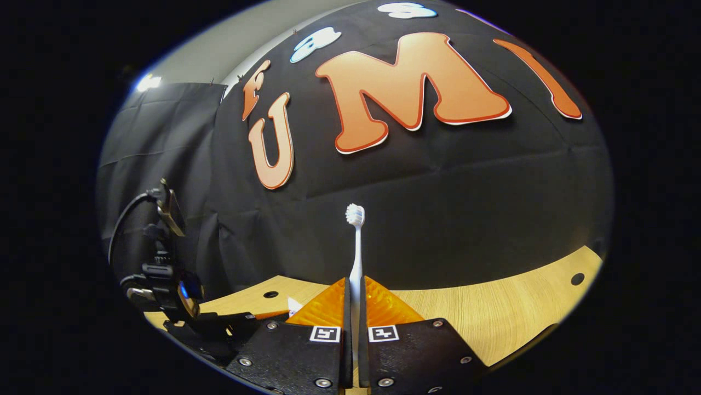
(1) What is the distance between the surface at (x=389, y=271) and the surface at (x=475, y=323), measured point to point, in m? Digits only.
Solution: 0.257
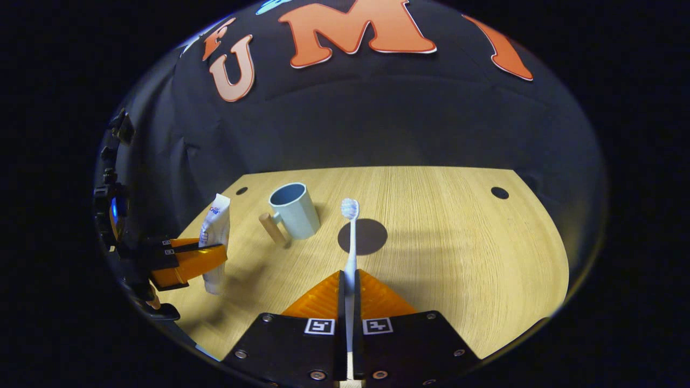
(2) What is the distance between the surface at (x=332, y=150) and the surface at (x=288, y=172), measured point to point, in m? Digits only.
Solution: 0.210
